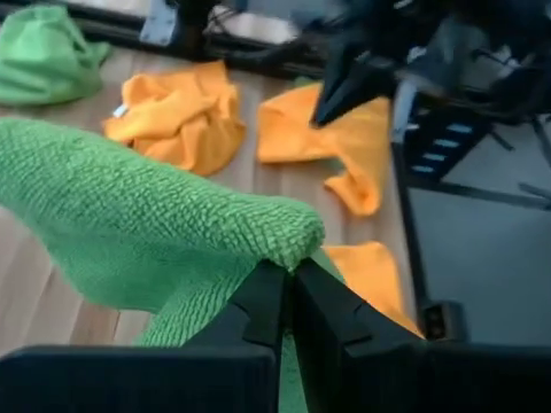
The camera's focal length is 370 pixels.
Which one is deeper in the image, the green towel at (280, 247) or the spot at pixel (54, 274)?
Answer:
the spot at pixel (54, 274)
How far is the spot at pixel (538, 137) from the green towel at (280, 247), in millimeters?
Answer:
approx. 2779 millimeters
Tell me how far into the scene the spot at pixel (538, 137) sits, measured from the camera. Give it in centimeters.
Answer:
approx. 233.5 centimeters
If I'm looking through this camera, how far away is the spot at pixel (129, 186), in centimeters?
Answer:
approx. 11.3 centimeters
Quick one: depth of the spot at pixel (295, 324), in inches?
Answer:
approx. 3.5 inches
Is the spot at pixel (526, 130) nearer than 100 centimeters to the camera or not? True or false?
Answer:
false
